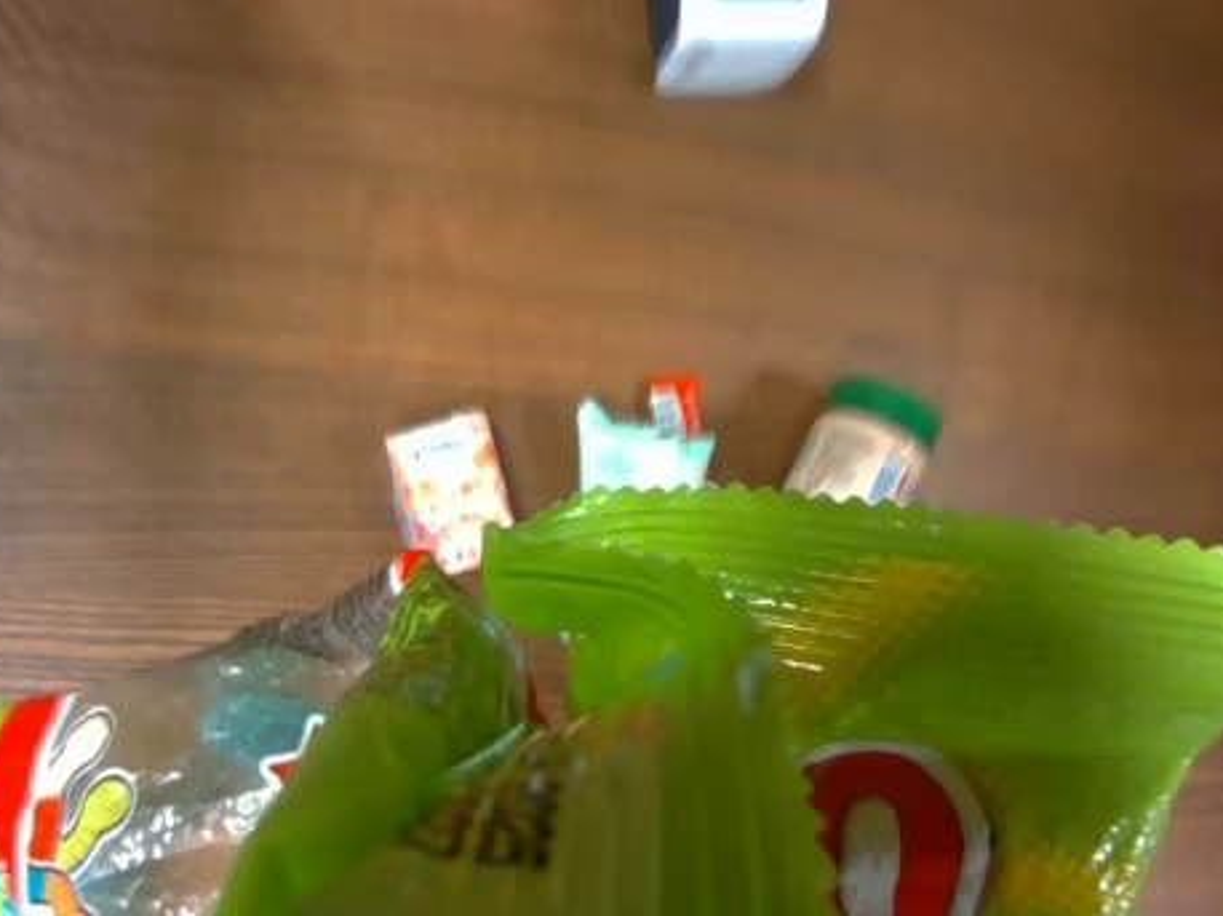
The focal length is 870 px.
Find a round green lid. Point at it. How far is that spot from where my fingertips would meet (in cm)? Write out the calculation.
Where the fingertips would meet: pixel (551, 744), depth ≈ 9.5 cm
Round green lid: pixel (863, 393), depth ≈ 48.6 cm
Forward = object depth - fingertip depth = 48.6 - 9.5 = 39.1 cm
Right of the fingertips ≈ 17.1 cm
Down from the fingertips ≈ -5.8 cm
Distance = sqrt(forward^2 + right^2 + down^2) = sqrt(39.1^2 + 17.1^2 + (-5.8)^2) = 43.1 cm
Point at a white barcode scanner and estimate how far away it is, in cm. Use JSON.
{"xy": [732, 4], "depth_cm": 45.2}
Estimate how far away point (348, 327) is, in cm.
45.2
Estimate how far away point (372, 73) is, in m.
0.46
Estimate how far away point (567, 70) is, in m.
0.49
